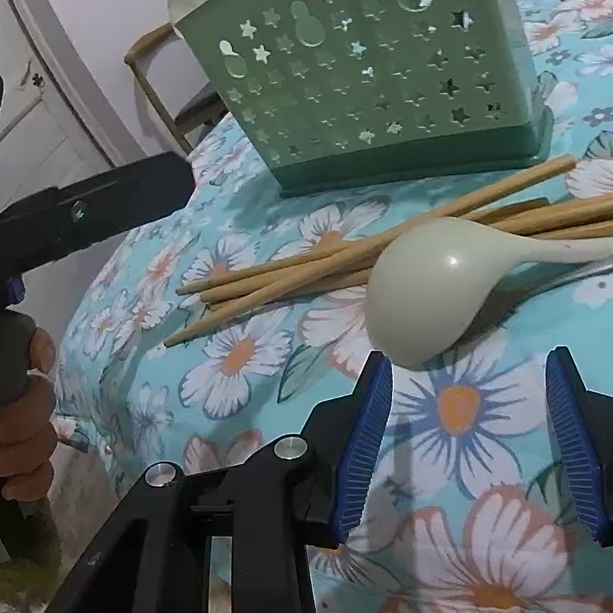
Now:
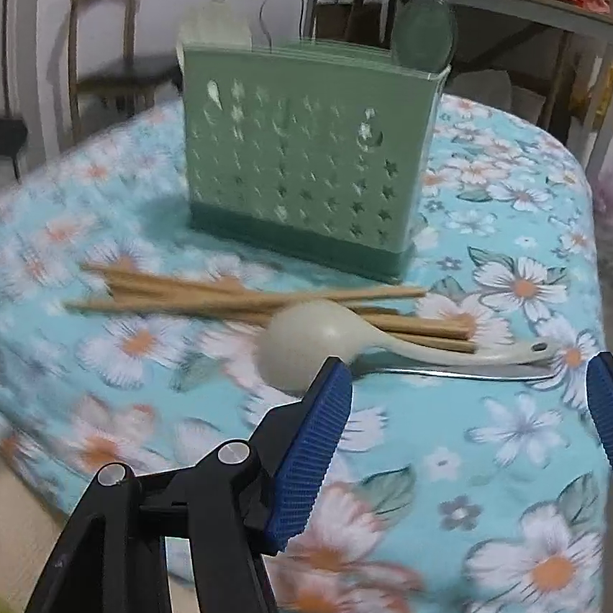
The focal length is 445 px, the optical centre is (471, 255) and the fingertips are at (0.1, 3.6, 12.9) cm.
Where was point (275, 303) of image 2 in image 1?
[379, 248]
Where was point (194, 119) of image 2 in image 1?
[225, 85]
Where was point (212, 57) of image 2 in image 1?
[204, 12]
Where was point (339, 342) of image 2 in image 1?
[468, 271]
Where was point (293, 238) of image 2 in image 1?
[393, 158]
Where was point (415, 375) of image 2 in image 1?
[592, 281]
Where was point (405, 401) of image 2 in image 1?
[583, 331]
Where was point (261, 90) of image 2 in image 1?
[268, 13]
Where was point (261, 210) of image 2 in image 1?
[343, 142]
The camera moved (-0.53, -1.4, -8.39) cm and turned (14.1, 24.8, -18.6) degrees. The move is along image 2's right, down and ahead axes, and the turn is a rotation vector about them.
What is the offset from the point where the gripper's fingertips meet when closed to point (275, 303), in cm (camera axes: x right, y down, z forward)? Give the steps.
Match in image 1: (379, 248)
Lens distortion: too large to triangulate
Depth: about 24.0 cm
Right of the camera: about -11.4 cm
Down from the camera: about 2.8 cm
Offset = (right, down, depth) - fingertips = (-11.4, 2.8, 24.0) - (0.1, 3.6, 12.9) = (-11.5, -0.8, 11.1) cm
Between the fingers? no
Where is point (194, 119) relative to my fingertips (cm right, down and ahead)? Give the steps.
Match in image 1: (225, 85)
Lens distortion: too large to triangulate
Depth: about 25.6 cm
Right of the camera: about -19.4 cm
Down from the camera: about -9.5 cm
Offset = (right, down, depth) - fingertips = (-19.4, -9.5, 25.6) - (0.1, 3.6, 12.9) = (-19.5, -13.1, 12.7) cm
Between the fingers? no
